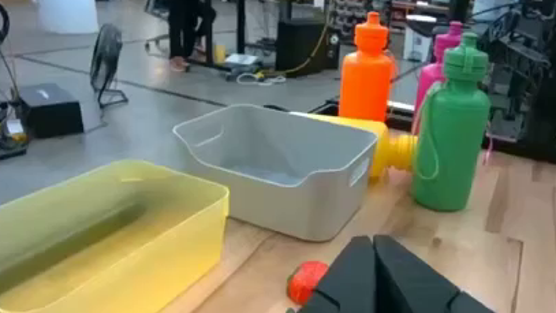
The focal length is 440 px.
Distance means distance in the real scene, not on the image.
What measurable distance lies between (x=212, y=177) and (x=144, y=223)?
0.077m

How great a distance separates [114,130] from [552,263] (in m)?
3.197

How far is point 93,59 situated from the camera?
12.560 ft

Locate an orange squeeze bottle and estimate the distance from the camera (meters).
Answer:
(368, 73), 0.623 meters

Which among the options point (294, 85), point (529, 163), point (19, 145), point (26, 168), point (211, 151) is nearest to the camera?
point (211, 151)

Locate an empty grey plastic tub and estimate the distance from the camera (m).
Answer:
(282, 171), 0.569 m

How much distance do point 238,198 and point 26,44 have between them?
550.4cm

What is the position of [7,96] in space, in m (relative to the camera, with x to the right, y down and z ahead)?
(-1.936, -0.428, 3.464)

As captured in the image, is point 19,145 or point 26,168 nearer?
point 26,168

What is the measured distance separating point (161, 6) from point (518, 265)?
4.745m

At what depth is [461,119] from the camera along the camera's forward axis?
17.68 inches

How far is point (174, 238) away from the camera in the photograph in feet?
1.086

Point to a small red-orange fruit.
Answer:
(308,283)

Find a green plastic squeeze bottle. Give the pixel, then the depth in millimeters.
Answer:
(451, 130), 455 millimeters

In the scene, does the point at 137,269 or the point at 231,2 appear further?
the point at 231,2

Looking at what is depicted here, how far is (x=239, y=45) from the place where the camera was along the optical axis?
506.7cm

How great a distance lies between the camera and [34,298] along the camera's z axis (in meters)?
0.348

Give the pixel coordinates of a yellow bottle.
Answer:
[387,149]

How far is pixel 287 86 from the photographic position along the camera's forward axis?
4516 mm

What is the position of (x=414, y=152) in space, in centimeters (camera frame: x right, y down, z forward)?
(16.0, -0.5, 50.3)

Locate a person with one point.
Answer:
(182, 15)

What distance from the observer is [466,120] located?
1.473ft

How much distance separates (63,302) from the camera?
0.260 metres
